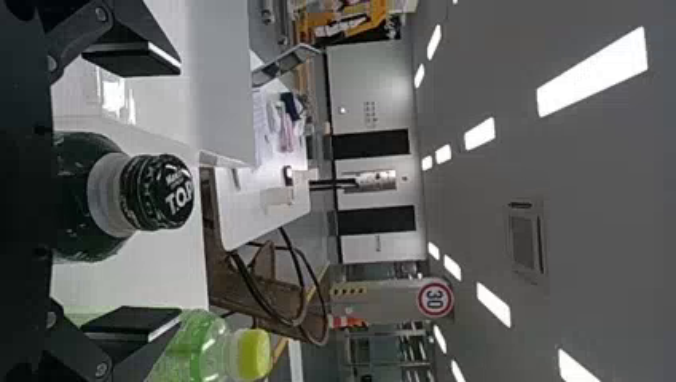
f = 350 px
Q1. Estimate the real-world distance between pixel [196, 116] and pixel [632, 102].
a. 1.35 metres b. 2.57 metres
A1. b

